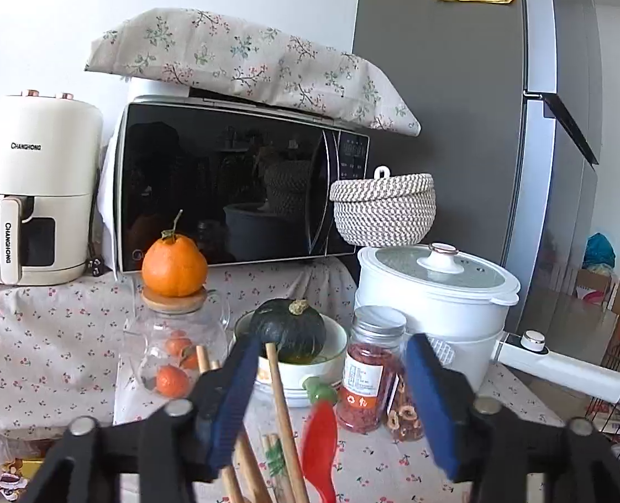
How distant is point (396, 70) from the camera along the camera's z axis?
0.77m

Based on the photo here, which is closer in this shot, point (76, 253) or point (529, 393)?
point (529, 393)

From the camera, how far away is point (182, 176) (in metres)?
0.46

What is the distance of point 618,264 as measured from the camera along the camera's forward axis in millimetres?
1780

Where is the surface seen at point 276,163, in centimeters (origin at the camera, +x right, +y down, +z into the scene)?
(-5.6, -14.4, 54.0)

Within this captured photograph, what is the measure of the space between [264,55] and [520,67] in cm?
49.5

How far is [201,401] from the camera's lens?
0.08 metres

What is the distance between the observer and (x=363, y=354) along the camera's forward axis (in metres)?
0.34

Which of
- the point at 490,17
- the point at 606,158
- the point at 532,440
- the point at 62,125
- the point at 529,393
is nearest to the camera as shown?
the point at 532,440

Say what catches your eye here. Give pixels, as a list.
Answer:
- red spoon [321, 466]

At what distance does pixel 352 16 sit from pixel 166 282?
967mm

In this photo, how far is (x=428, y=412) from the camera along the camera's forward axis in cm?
7.9

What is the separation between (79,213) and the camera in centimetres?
45.0

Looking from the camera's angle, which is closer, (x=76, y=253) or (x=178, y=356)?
(x=178, y=356)

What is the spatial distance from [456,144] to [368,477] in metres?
0.65

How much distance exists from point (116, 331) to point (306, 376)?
334 millimetres

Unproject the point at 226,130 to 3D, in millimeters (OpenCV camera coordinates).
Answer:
(-126, -179, 472)

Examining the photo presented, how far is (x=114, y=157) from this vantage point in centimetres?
41.2
